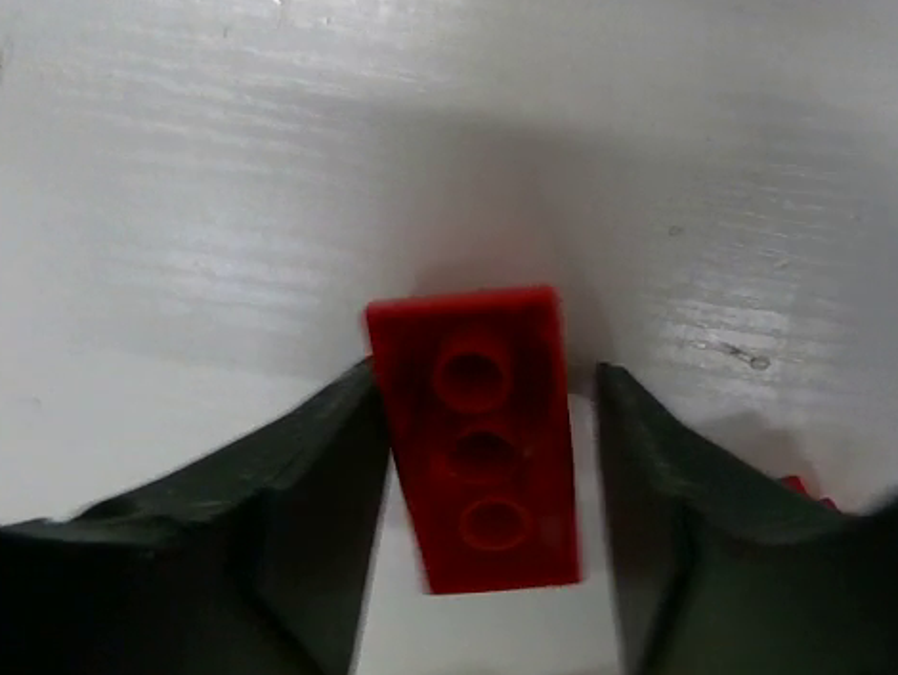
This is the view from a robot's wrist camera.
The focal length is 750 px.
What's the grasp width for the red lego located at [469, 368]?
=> Roughly 3.1 cm.
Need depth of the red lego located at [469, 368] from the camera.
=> Roughly 12.6 cm from the viewpoint.
